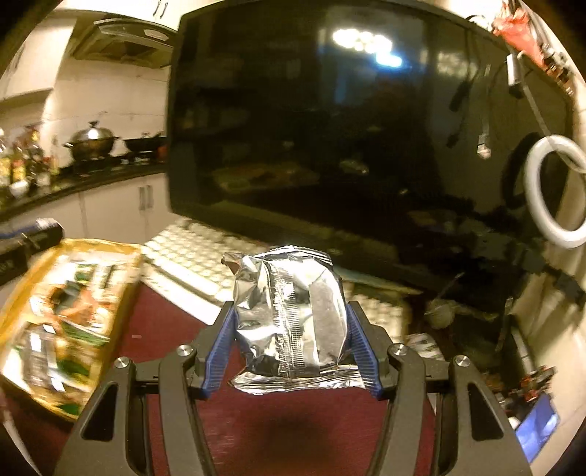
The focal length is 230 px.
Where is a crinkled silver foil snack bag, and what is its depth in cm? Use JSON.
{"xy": [292, 326], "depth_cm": 10.2}
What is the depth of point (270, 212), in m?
0.346
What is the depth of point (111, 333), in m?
0.183
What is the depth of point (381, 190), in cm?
27.3
